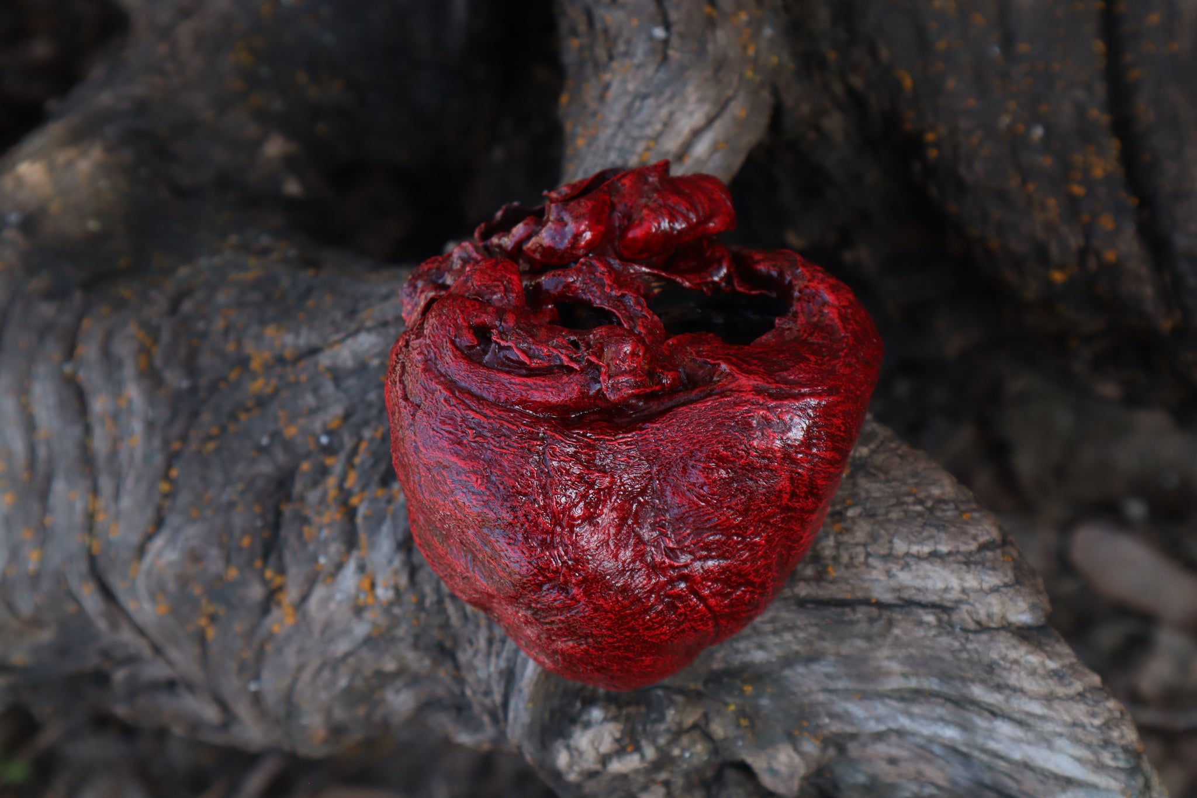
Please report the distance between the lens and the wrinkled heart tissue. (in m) ~0.23 m
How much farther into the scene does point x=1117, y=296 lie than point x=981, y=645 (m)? ~0.08 m
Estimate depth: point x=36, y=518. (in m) ~0.34 m
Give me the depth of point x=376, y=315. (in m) ~0.32 m
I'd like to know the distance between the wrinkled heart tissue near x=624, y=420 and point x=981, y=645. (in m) ~0.10 m
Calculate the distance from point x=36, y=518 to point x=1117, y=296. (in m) ~0.33 m
